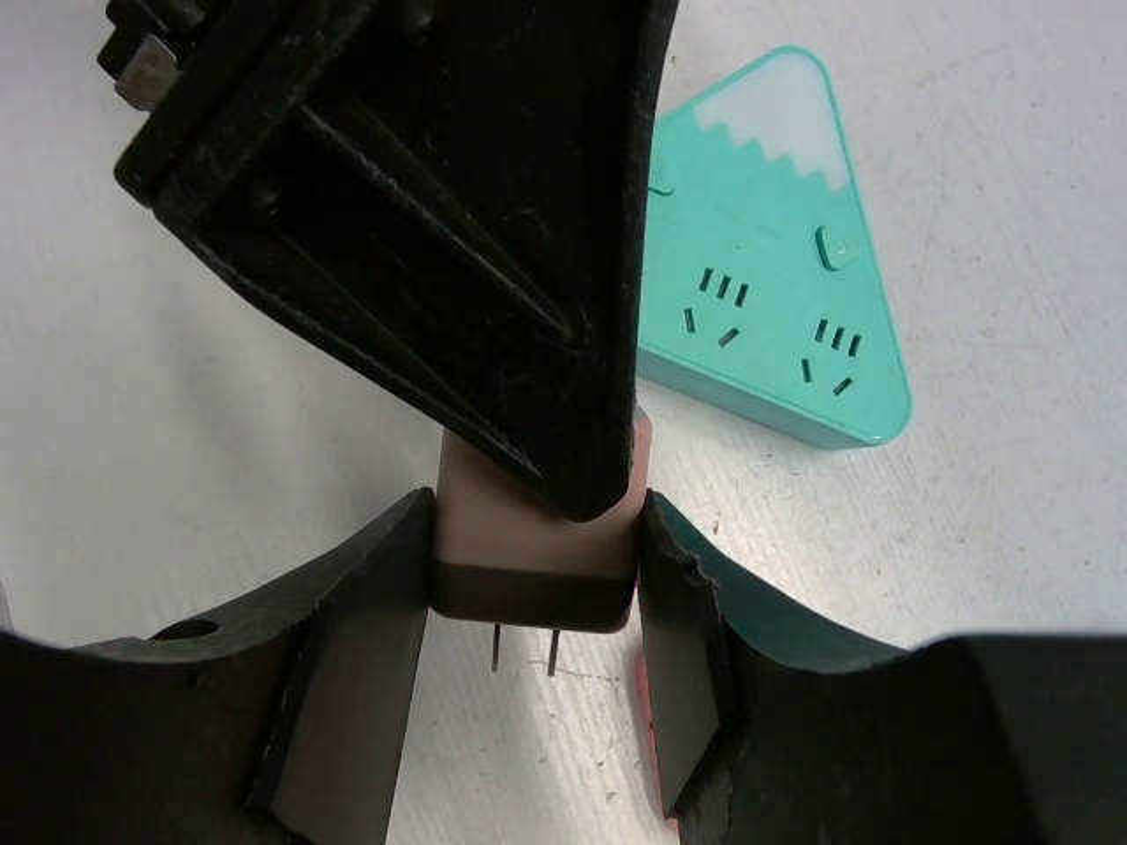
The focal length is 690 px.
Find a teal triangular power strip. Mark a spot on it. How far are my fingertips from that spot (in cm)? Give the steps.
Where the fingertips would meet: at (534, 509), depth ≈ 14.9 cm
Teal triangular power strip: at (768, 326), depth ≈ 21.8 cm
Forward = object depth - fingertip depth = 21.8 - 14.9 = 6.9 cm
Right of the fingertips ≈ 7.1 cm
Down from the fingertips ≈ -5.0 cm
Total distance = √(forward² + right² + down²) = √(6.9² + 7.1² + (-5.0)²) = 11.1 cm
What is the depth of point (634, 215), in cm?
9.5
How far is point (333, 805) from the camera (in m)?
0.085
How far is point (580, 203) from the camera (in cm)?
9.6
